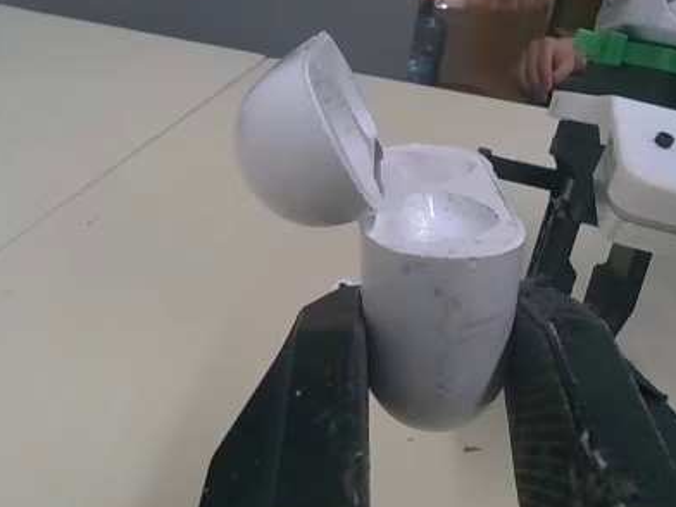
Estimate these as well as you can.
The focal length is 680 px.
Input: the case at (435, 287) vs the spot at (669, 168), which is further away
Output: The spot at (669, 168)
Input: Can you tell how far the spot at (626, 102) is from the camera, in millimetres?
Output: Approx. 213 mm
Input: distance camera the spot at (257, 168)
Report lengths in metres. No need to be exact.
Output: Approx. 0.08 m
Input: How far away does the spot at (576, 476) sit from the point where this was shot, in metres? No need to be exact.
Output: Approx. 0.06 m
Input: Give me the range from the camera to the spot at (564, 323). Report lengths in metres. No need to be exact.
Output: Approx. 0.08 m
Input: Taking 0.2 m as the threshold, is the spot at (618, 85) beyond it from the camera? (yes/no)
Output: Yes
